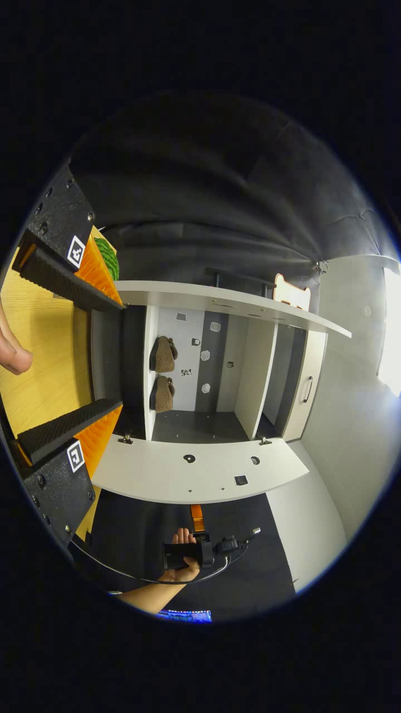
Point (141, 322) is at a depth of 69.2 centimeters.
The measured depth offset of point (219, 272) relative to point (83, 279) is 69.3 centimeters.
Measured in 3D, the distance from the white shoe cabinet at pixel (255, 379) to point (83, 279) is 68.8 centimeters.
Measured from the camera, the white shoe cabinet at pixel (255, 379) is 66.3 centimeters away.
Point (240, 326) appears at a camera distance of 75.4 centimeters.
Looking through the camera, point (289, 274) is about 79.2 centimeters away.
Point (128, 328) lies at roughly 68.9 centimeters from the camera.
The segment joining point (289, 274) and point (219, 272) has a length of 46.5 centimeters.
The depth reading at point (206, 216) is 57.1 centimeters.
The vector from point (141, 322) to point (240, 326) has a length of 47.9 centimeters.
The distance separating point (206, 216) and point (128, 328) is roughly 60.9 centimeters.
